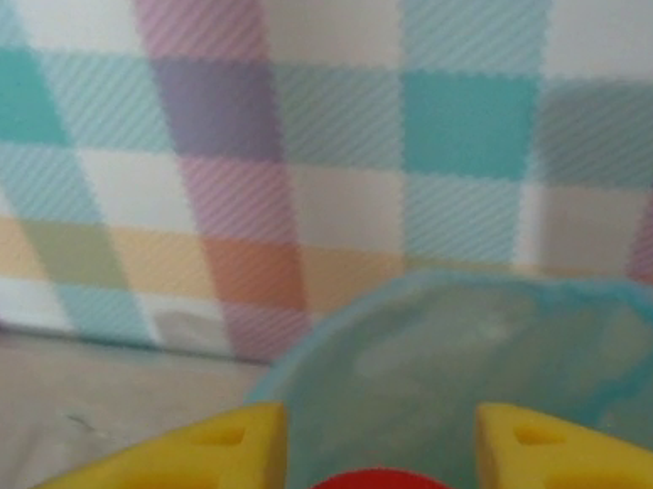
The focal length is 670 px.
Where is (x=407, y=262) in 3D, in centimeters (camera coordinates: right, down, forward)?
(6.7, 1.4, 54.8)

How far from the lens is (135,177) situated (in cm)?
54.2

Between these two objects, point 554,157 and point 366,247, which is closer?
point 554,157

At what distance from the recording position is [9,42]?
0.468m

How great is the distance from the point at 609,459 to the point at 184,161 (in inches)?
18.67

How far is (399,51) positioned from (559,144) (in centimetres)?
12.6

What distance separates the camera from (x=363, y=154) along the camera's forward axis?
475mm

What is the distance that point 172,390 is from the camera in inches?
26.45

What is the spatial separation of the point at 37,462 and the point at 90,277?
0.167 m

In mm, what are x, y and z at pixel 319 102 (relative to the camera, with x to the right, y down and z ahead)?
(-4, -98, 450)

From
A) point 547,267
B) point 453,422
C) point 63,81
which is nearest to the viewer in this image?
point 453,422

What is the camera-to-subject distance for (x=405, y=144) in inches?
18.11

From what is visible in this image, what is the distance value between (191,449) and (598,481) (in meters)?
0.046

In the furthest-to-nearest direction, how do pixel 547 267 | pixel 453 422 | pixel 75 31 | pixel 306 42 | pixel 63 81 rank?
pixel 547 267 → pixel 63 81 → pixel 75 31 → pixel 306 42 → pixel 453 422

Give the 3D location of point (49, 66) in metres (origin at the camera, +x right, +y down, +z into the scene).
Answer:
(-0.198, -0.128, 0.477)

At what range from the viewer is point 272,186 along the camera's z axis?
0.518 metres

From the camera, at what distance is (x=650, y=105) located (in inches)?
15.63

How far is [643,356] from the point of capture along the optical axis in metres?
0.343

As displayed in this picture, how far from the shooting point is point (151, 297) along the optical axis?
0.659m

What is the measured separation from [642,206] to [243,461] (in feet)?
1.468

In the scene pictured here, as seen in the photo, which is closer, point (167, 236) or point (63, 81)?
point (63, 81)

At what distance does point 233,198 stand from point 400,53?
0.639 feet

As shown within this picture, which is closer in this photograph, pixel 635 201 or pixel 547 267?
pixel 635 201
